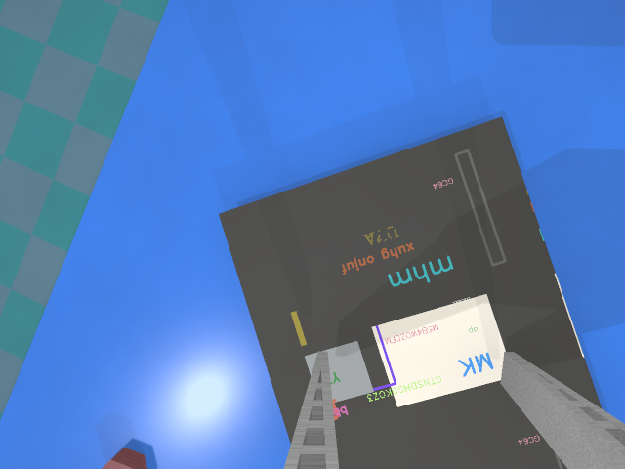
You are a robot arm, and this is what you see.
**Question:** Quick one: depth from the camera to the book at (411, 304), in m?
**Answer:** 0.151 meters.

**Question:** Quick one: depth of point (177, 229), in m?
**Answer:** 0.175 meters.

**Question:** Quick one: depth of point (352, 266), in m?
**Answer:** 0.153 meters.

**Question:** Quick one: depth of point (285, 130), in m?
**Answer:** 0.168 meters.

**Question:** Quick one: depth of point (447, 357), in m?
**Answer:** 0.149 meters.

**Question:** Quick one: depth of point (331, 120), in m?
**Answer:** 0.166 meters.

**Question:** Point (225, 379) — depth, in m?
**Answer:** 0.172 meters.

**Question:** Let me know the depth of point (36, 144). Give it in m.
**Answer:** 0.184 meters.

